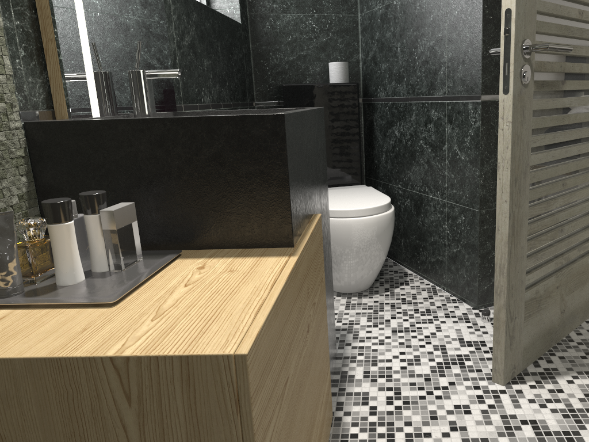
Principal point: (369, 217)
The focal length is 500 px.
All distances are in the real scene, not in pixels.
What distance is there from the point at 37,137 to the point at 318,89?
7.04 feet

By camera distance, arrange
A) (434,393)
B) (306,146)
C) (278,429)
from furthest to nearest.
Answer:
(434,393) > (306,146) > (278,429)

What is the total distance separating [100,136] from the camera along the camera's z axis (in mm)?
1182

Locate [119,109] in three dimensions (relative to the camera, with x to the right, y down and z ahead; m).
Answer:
(-0.76, -0.33, 1.53)

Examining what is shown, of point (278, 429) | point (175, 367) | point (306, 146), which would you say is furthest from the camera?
point (306, 146)

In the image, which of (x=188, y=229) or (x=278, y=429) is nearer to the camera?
(x=278, y=429)

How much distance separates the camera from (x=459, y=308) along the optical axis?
261 centimetres

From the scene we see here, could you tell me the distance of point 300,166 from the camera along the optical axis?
1.36m

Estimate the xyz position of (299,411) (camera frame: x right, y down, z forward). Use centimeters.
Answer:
(-16, 44, 113)

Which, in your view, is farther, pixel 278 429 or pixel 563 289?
pixel 563 289

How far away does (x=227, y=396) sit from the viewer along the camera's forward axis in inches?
29.1

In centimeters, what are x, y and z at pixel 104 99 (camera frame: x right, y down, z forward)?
(-76, -34, 145)

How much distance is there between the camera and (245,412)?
0.74m

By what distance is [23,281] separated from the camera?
5.99 m

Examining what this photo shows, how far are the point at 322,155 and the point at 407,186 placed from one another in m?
1.29

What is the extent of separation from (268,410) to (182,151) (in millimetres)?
649

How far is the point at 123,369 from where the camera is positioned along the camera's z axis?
0.73 metres

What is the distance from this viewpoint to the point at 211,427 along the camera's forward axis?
0.75 meters

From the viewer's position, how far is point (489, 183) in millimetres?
2461

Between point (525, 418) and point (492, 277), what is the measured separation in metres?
0.95

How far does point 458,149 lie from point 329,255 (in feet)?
3.14

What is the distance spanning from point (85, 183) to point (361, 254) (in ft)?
5.20
